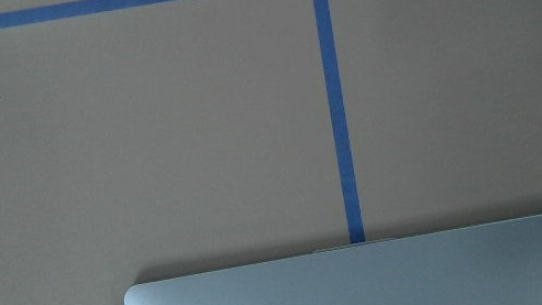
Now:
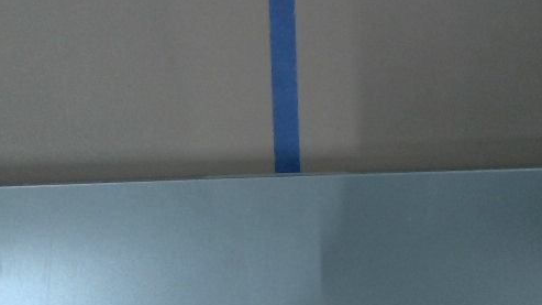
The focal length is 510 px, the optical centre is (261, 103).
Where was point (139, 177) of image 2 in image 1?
[271, 259]
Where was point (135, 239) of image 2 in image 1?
[277, 297]
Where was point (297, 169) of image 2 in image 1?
[364, 242]
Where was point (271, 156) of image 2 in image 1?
[347, 237]
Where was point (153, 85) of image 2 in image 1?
[274, 203]
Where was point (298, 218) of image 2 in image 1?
[370, 272]
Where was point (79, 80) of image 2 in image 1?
[230, 206]
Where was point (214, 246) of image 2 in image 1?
[323, 295]
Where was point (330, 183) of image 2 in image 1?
[385, 249]
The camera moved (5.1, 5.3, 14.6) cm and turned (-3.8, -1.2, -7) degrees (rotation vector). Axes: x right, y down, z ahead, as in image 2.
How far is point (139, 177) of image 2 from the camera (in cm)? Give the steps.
Same point in image 1: (271, 259)
Lens distortion: small
Corrected for the turn = (271, 259) rotated by (3.8, 1.2, 7) degrees = (265, 224)
Shift in x = 265 - 139 = 126 px
Pixels from centre = 265 - 261 = 4 px
Depth = (focal length × move right - pixels from centre × move ahead) / shift = (510 × 5.1 - 4 × 14.6) / 126 = (2601 - 58.4) / 126 = 2542.6 / 126 = 20.2 cm
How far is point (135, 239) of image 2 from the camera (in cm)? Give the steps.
Same point in image 1: (277, 297)
Lens distortion: small
Corrected for the turn = (277, 297) rotated by (3.8, 1.2, 7) degrees = (266, 260)
Shift in x = 266 - 135 = 131 px
Pixels from centre = 266 - 261 = 5 px
Depth = (focal length × move right - pixels from centre × move ahead) / shift = (510 × 5.1 - 5 × 14.6) / 131 = (2601 - 73) / 131 = 2528 / 131 = 19.3 cm
